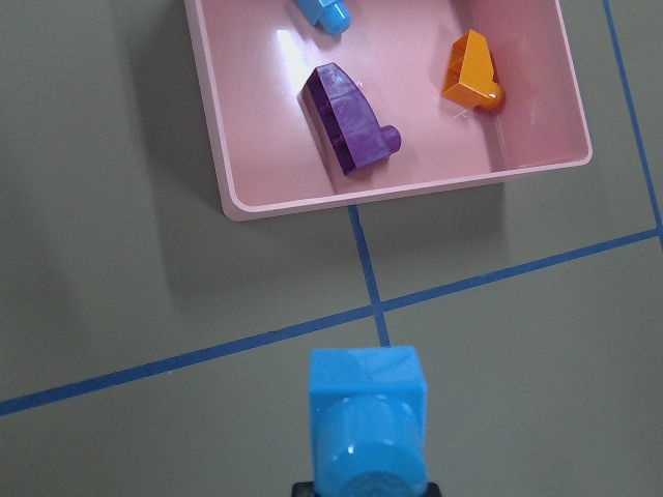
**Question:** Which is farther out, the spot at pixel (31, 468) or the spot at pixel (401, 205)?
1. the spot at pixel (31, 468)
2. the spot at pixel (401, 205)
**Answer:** 2.

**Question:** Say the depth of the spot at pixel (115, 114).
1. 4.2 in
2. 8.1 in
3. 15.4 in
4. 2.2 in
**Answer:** 3.

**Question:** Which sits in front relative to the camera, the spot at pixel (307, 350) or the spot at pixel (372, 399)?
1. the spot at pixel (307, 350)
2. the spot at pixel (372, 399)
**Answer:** 2.

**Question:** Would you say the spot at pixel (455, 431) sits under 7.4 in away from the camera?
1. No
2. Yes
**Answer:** 1.

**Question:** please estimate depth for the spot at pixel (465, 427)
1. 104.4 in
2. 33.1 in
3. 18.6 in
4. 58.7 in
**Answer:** 3.

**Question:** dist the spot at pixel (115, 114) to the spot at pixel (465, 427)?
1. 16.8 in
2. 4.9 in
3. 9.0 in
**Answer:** 1.

